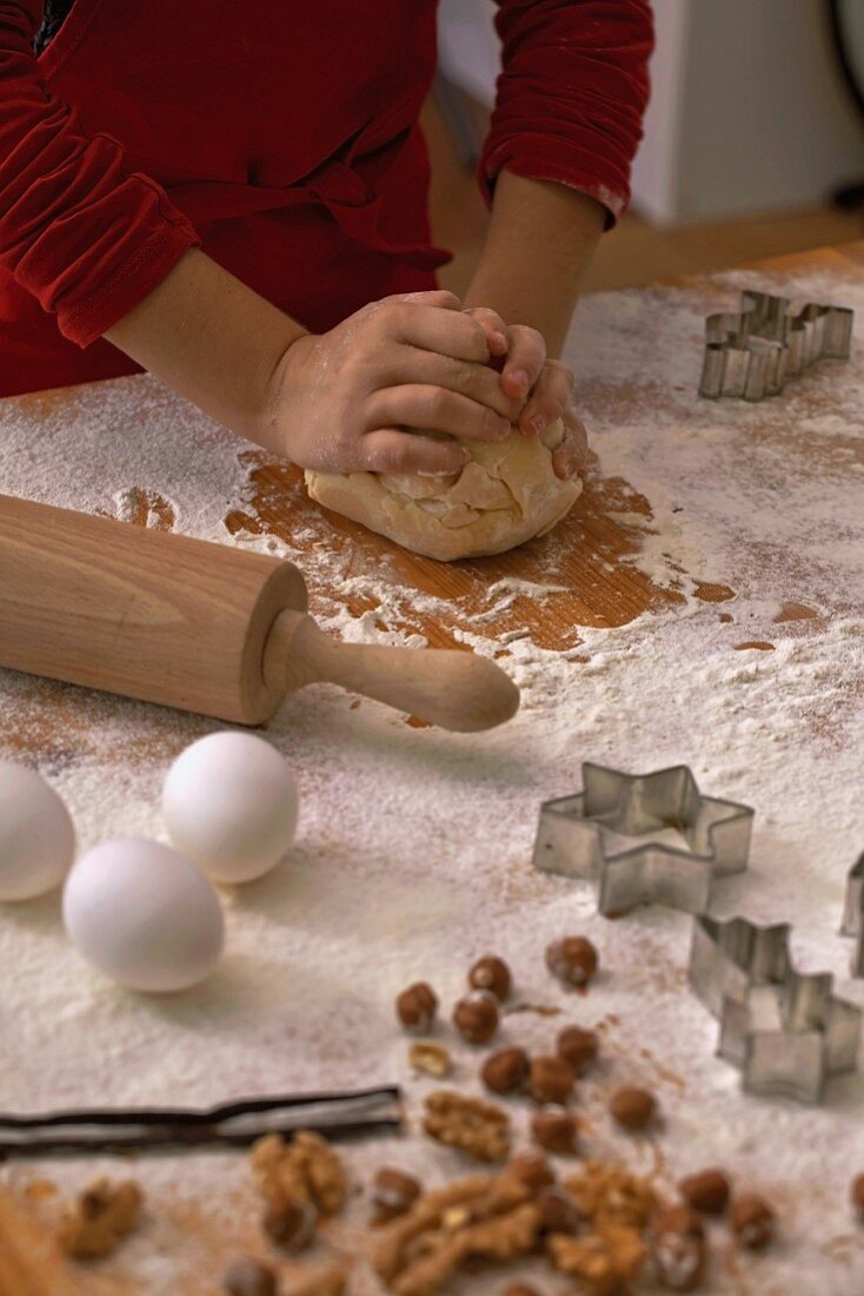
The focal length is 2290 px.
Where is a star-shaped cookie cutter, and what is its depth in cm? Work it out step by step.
Pixel: (648, 833)
Opposite edges: (539, 831), (749, 846)
Size in the image = √((749 − 539)² + (846 − 831)²) = 211 px
Actual size ≈ 7.3 cm
Distance from the camera = focal length × actual size ÷ size in the image = 2290 × 7.3 ÷ 211 = 79.2 cm
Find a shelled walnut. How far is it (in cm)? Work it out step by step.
Pixel: (299, 1171)
Opposite edges: (252, 1151), (346, 1191)
Size in the image = √((346 − 252)² + (1191 − 1151)²) = 102 px
Actual size ≈ 3.0 cm
Distance from the camera = focal length × actual size ÷ size in the image = 2290 × 3.0 ÷ 102 = 67.4 cm
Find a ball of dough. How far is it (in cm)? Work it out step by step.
Pixel: (459, 501)
Opposite edges: (319, 503), (580, 488)
Size in the image = √((580 − 319)² + (503 − 488)²) = 261 px
Actual size ≈ 11.2 cm
Distance from the camera = focal length × actual size ÷ size in the image = 2290 × 11.2 ÷ 261 = 98.3 cm
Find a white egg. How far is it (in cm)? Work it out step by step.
Pixel: (144, 916)
Opposite edges: (77, 864), (213, 969)
Size in the image = √((213 − 77)² + (969 − 864)²) = 172 px
Actual size ≈ 5.4 cm
Distance from the camera = focal length × actual size ÷ size in the image = 2290 × 5.4 ÷ 172 = 71.9 cm
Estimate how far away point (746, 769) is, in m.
0.849
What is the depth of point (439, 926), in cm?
76.8
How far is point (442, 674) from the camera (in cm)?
83.3
